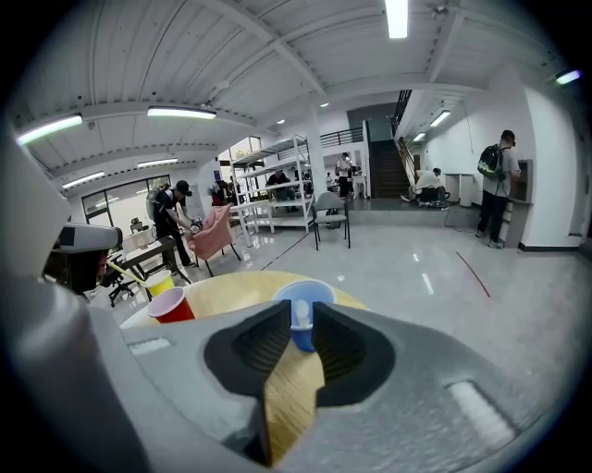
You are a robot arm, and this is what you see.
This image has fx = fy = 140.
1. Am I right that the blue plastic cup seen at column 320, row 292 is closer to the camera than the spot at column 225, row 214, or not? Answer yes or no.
Yes
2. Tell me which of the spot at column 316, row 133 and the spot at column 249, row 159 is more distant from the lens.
The spot at column 249, row 159
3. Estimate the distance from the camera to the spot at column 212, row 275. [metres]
1.78 metres
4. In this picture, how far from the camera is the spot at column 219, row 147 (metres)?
4.23 metres
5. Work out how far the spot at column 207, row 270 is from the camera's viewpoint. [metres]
1.99 metres
